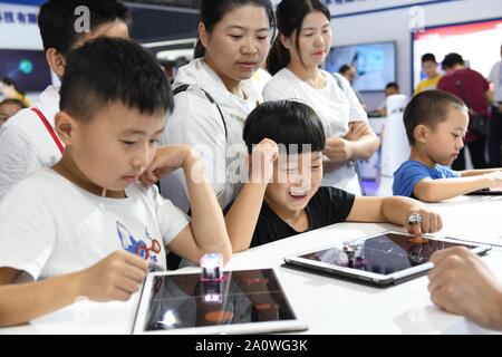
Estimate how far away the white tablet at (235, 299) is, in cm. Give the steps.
Endpoints: (133, 326), (306, 324)
Physical size ≈ 26.5 cm
Size in pixels = √((306 − 133)² + (326 − 324)²) = 173 px
Focal length ≈ 550 px
Depth = focal length × physical size ÷ size in pixels = 550 × 26.5 ÷ 173 = 84.2 cm
